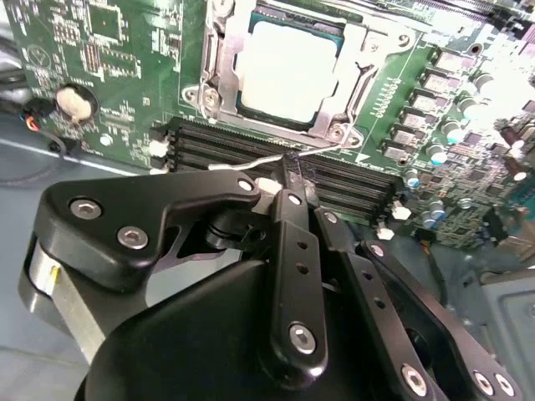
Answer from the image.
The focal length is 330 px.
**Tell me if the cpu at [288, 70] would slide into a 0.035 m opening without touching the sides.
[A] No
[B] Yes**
A

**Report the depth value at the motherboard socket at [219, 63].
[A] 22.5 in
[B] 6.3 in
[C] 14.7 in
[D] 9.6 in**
B

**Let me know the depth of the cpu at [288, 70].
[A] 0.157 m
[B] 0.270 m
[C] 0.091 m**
A

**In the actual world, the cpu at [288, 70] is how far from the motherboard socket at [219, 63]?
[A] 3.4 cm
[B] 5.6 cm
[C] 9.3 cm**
A

